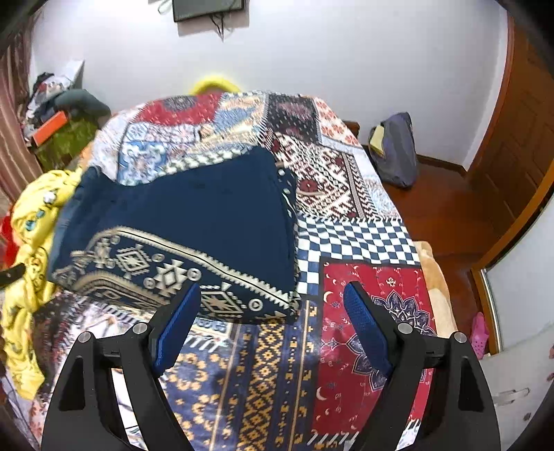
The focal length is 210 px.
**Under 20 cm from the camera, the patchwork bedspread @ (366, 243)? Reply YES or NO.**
NO.

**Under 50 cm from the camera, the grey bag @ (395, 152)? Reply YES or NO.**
NO.

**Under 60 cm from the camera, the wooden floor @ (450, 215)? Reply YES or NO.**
NO.

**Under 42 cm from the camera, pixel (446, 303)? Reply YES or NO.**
YES.

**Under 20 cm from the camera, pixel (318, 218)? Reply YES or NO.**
NO.

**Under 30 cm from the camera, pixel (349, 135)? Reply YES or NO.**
NO.

